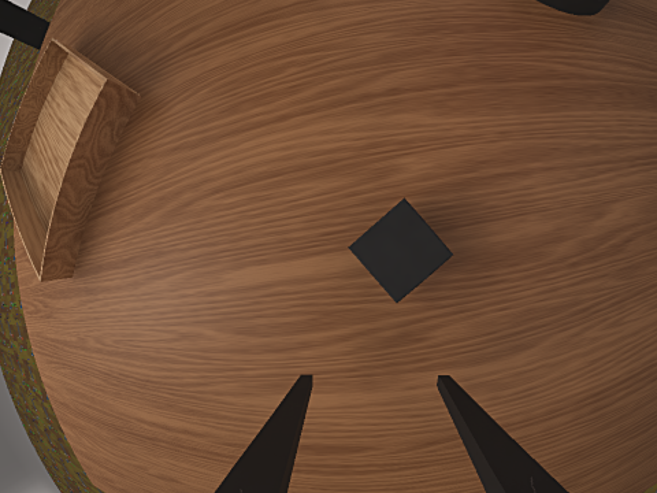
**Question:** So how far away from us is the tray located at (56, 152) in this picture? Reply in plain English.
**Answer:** The tray located at (56, 152) is at a depth of 173 millimetres.

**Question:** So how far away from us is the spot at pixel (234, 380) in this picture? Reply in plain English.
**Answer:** The spot at pixel (234, 380) is at a depth of 141 millimetres.

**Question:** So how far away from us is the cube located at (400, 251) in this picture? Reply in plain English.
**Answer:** The cube located at (400, 251) is at a depth of 95 millimetres.

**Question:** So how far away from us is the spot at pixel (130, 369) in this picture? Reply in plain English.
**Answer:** The spot at pixel (130, 369) is at a depth of 161 millimetres.

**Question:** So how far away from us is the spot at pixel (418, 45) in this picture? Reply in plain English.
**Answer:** The spot at pixel (418, 45) is at a depth of 113 millimetres.

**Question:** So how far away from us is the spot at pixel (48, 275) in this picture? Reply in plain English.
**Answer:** The spot at pixel (48, 275) is at a depth of 149 millimetres.

